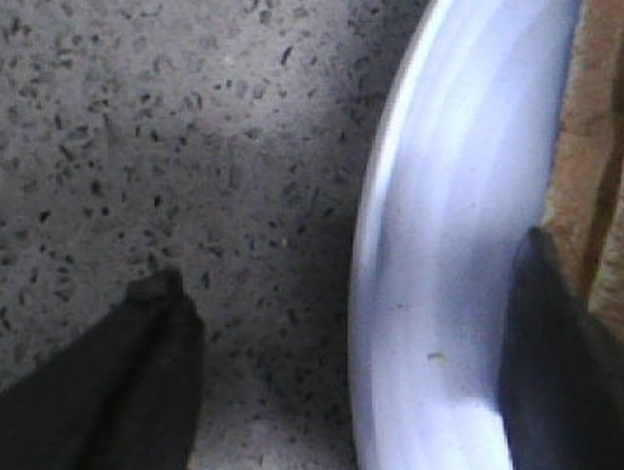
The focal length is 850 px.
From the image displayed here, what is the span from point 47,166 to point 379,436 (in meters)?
0.075

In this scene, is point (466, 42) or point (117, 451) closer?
point (117, 451)

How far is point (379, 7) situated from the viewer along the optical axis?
17.3 cm

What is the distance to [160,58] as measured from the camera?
6.20 inches

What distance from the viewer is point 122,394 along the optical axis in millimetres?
91

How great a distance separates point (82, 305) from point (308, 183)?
0.157ft

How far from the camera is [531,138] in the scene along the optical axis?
0.587ft

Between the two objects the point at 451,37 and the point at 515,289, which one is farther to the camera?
the point at 451,37

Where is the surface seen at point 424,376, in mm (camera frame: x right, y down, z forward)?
(23, 28, 172)

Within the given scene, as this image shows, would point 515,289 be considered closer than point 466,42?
Yes

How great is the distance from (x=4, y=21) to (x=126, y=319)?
0.228ft

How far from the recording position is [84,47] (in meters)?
0.152

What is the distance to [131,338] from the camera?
0.100 metres

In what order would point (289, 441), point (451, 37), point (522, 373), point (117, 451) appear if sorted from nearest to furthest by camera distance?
point (117, 451) < point (522, 373) < point (451, 37) < point (289, 441)

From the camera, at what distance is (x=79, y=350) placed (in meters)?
0.097

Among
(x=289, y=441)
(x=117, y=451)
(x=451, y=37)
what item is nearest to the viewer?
(x=117, y=451)

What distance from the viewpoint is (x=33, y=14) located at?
149 millimetres

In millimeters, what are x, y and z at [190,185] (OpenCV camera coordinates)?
(-23, -9, 162)

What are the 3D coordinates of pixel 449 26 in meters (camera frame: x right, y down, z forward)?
(0.025, -0.037, 0.149)

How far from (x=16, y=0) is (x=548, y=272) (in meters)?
0.100

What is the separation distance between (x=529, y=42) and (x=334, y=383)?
3.23 inches

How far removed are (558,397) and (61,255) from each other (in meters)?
0.092

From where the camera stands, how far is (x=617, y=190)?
16.2 cm
